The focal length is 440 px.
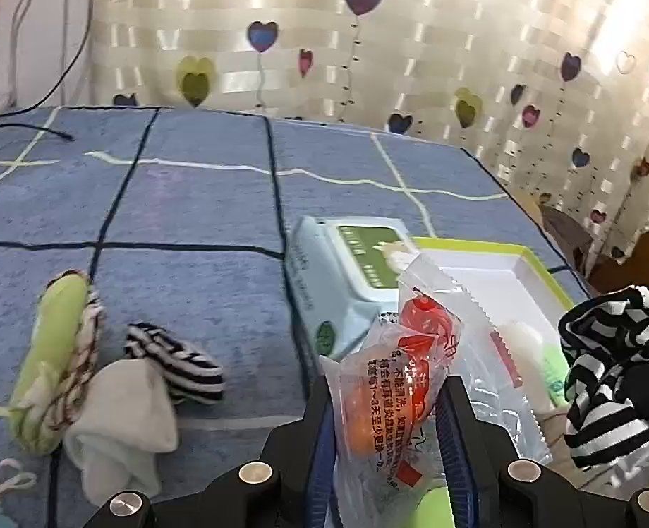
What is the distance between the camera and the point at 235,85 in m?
0.58

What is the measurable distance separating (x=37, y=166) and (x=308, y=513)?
0.49m

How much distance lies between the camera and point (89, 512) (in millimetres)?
181

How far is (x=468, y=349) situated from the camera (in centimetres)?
12.4

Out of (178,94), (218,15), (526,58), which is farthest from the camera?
(526,58)

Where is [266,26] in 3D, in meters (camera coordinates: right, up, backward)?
(-0.090, 0.328, -0.536)

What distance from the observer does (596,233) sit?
0.94 metres

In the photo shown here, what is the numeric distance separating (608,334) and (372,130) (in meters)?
0.56

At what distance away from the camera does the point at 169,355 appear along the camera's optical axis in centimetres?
23.6

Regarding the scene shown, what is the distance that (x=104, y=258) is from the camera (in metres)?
0.32

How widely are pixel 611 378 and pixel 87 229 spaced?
39.1 centimetres

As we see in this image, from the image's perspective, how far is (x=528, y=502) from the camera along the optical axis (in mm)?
64

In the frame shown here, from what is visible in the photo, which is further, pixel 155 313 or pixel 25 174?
pixel 25 174

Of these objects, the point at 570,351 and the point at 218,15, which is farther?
the point at 218,15

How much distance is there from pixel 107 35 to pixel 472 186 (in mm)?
557

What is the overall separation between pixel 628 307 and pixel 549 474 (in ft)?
0.31

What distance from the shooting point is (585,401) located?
0.12m

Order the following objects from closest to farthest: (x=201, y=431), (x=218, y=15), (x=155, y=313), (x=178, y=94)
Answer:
(x=201, y=431), (x=155, y=313), (x=218, y=15), (x=178, y=94)

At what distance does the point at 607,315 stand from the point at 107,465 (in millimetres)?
233

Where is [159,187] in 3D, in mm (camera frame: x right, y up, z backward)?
(-171, 78, -419)

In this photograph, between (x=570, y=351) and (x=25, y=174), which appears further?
(x=25, y=174)

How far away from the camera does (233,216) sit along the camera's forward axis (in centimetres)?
40.8

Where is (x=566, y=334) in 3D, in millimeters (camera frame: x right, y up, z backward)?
(93, -27, -147)
